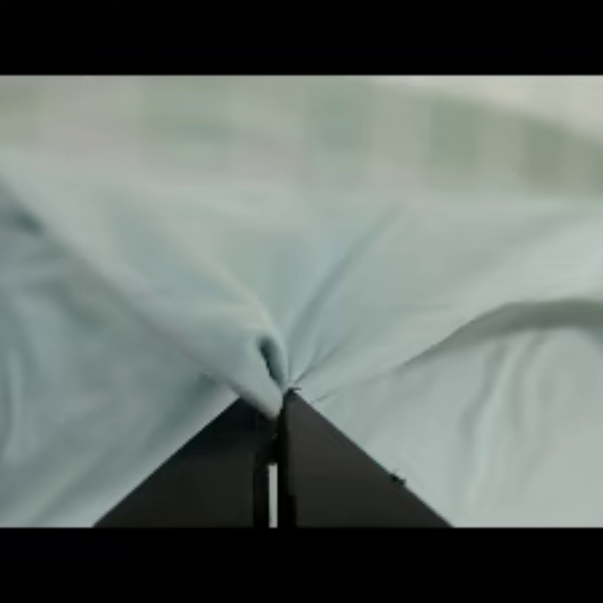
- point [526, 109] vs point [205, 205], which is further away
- point [526, 109]
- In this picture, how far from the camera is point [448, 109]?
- 0.341 m
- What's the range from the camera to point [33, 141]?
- 0.236 m
